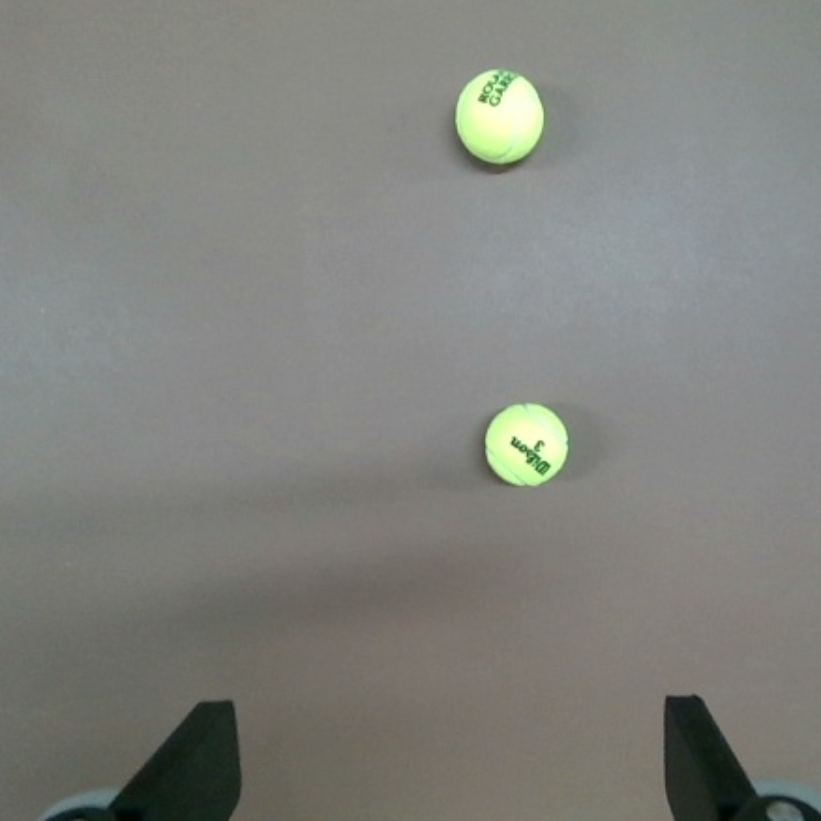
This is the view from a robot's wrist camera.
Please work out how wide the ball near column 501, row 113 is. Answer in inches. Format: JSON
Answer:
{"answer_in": 2.6}
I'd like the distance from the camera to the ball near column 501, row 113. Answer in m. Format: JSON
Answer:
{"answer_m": 0.541}
